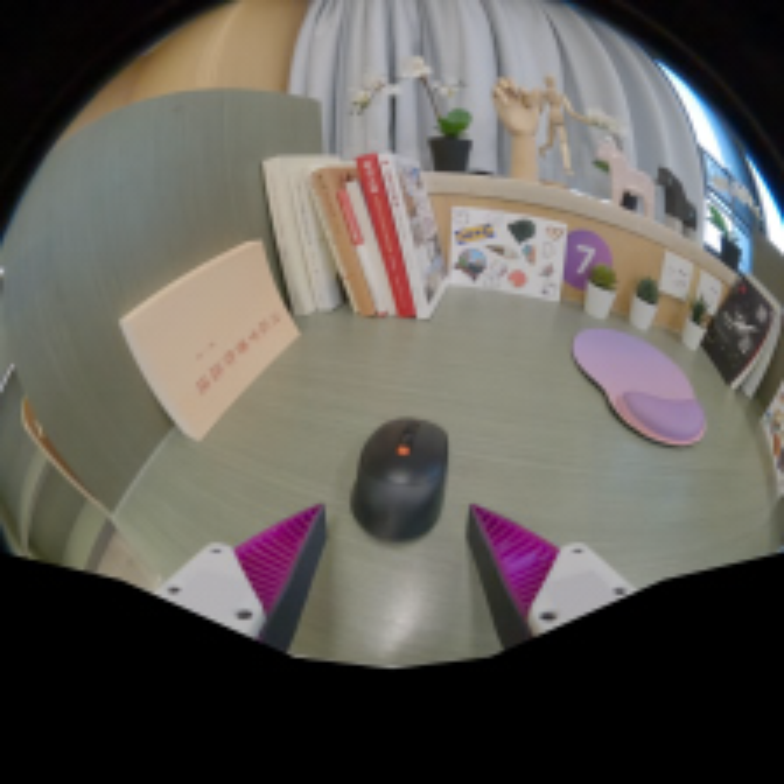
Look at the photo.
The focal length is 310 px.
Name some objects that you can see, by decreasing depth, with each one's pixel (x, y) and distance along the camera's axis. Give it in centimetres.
- sticker sheet: [491, 250]; 48.2 cm
- small potted plant: [600, 295]; 41.3 cm
- book: [411, 211]; 36.8 cm
- book: [351, 201]; 34.7 cm
- book: [323, 183]; 32.8 cm
- book: [274, 176]; 32.5 cm
- book: [369, 173]; 31.3 cm
- beige booklet: [197, 344]; 27.3 cm
- black computer mouse: [400, 481]; 19.5 cm

